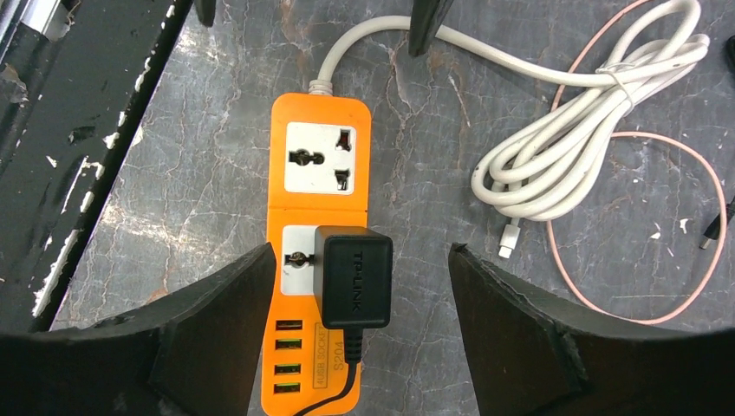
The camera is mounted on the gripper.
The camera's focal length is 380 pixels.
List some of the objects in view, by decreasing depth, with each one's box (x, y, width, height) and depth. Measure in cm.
- black cable connector: [699, 198, 36, 52]; 26.0 cm
- coiled white cable: [309, 0, 401, 257]; 20.0 cm
- orange power strip: [261, 94, 111, 322]; 18.4 cm
- black power adapter: [296, 226, 97, 190]; 13.7 cm

